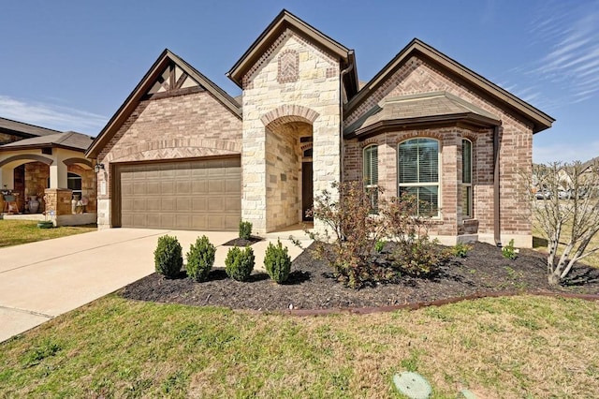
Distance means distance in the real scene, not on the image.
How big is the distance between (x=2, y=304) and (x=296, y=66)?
8724 millimetres

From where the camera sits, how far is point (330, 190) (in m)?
8.16

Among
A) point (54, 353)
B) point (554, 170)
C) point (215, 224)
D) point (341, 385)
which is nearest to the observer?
point (341, 385)

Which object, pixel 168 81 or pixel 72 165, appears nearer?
pixel 168 81

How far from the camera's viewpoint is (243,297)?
3.99 m

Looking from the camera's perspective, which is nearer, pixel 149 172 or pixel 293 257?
pixel 293 257

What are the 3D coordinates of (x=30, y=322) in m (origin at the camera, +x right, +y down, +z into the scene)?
(-3.51, 1.61, 3.33)

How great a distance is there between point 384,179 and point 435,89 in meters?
3.64

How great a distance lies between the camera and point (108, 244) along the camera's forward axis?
25.7 feet

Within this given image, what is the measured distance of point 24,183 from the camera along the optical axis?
16062 millimetres

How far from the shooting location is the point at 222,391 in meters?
2.18

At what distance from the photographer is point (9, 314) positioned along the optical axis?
3555mm

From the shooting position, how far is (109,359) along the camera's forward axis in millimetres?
2596

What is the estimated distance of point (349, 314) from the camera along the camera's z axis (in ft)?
11.4

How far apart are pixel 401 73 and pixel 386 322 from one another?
8305mm

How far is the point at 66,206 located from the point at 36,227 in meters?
1.38

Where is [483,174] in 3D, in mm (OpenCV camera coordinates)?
(5582, -753, 7758)

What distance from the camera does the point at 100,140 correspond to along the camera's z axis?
1089 cm

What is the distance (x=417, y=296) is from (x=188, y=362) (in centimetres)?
327

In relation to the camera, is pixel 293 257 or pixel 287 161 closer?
pixel 293 257

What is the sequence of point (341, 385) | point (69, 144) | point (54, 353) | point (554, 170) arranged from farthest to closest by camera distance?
point (69, 144), point (554, 170), point (54, 353), point (341, 385)

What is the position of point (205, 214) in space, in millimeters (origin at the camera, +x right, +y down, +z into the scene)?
(-3723, 574, 10117)

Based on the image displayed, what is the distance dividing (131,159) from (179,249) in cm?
808
